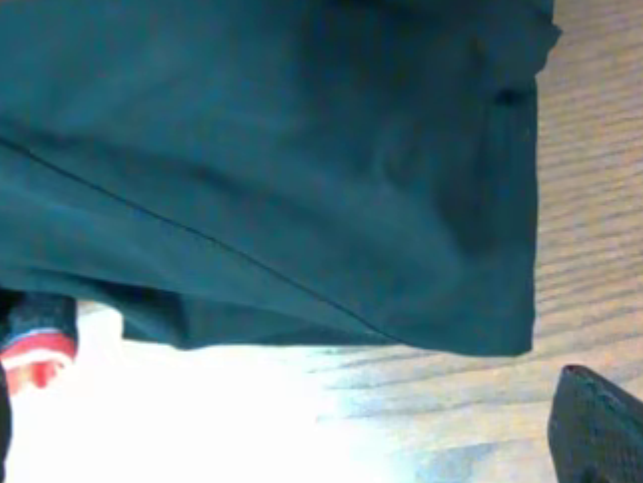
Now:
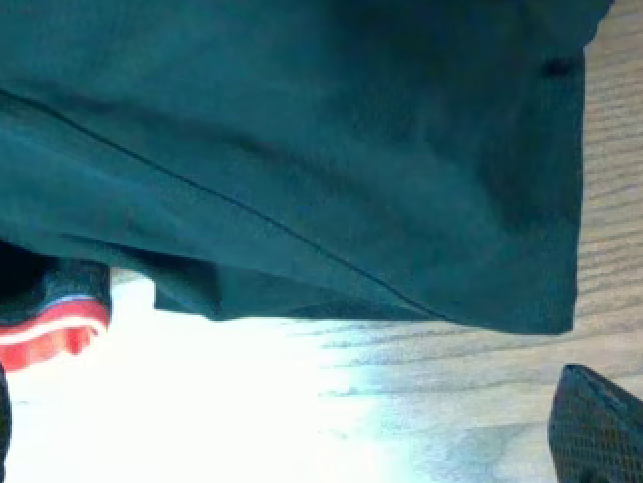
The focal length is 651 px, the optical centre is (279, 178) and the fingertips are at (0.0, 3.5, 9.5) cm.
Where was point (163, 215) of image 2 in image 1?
[130, 248]
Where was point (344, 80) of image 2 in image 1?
[304, 114]
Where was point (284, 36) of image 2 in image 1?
[247, 72]
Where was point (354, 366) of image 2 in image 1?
[322, 391]
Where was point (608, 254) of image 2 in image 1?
[564, 275]
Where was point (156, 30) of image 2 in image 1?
[122, 67]
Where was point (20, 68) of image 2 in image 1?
out of view
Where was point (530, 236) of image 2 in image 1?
[487, 261]
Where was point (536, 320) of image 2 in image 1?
[496, 342]
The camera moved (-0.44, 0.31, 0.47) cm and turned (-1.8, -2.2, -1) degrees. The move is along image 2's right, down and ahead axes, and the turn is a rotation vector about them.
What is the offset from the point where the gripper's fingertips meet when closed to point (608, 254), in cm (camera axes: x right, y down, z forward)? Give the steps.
Match in image 1: (564, 275)
Lens distortion: small
Corrected for the turn = (564, 275) rotated by (1.8, 2.2, 1) degrees = (591, 261)
Parallax in x = 591 - 608 = -17 px
Pixels from centre = 591 - 279 = 312 px
Depth = (focal length * move right - pixels from centre * move ahead) / parallax = (651 * (-0.44) - 312 * 0.47) / (-17) = (-286.44 - 146.64) / (-17) = -433.08 / (-17) = 25.5 cm
Right of the camera = (x - centre x) * depth / focal length = (608 - 279) * 25.5 / 651 = 12.9 cm
Down from the camera = (y - centre y) * depth / focal length = (254 - 178) * 25.5 / 651 = 3.0 cm
From the fingertips = (right, down, depth) - fingertips = (12.9, 3.0, 25.5) - (0.0, 3.5, 9.5) = (12.9, -0.5, 16.0) cm
Would closing now pinch that exact spot? no
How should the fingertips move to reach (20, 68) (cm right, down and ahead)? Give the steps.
Match in image 1: out of view, so can't triangulate
Depth by eye: about 24.3 cm
Right of the camera = (x - centre x) * depth / focal length = (20 - 279) * 24.3 / 651 = -9.7 cm
Down from the camera = (y - centre y) * depth / focal length = (68 - 178) * 24.3 / 651 = -4.1 cm
From the fingertips = (right, down, depth) - fingertips = (-9.7, -4.1, 24.3) - (0.0, 3.5, 9.5) = (-9.7, -7.6, 14.8) cm
Would closing now pinch that exact spot? no
